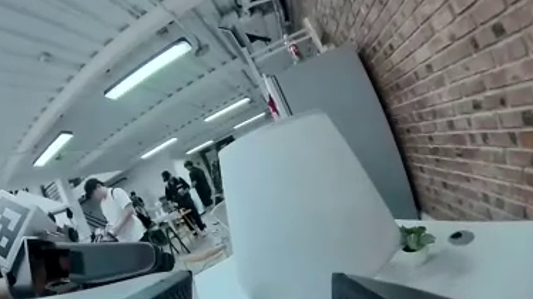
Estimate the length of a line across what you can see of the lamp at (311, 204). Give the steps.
Physical span: about 16.4 cm
Opposite edges: (232, 248), (367, 173)
Apparent span = sqrt((367 - 232)^2 + (248 - 173)^2) = 154 px
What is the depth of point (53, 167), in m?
3.56
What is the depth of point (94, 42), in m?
1.84
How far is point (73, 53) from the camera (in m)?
1.79
